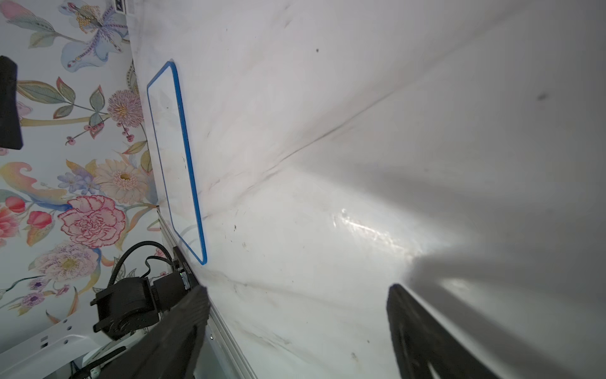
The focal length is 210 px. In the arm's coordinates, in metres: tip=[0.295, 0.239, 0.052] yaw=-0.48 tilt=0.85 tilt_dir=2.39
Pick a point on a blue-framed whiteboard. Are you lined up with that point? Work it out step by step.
Blue-framed whiteboard: at (169, 125)
Going straight down, the gripper lands at: (356, 260)
Gap right in the image ≈ -0.373 m
Gap up in the image ≈ 0.069 m
Image right, in the arm's axes = (cos(yaw), sin(yaw)) = (cos(-0.48), sin(-0.48)) = (0.887, -0.462)
Image up, in the arm's axes = (-sin(yaw), cos(yaw)) = (0.462, 0.887)
Move = gap right · image right + gap up · image up = -0.373 · (0.887, -0.462) + 0.069 · (0.462, 0.887) = (-0.299, 0.234) m
Goal = tip + move = (0.295, 0.239) + (-0.299, 0.234) = (-0.004, 0.473) m
Length of the move = √((-0.299)² + 0.234²) = 0.380 m
Lined up (within 0.02 m)? 0.380 ≥ 0.02, so no
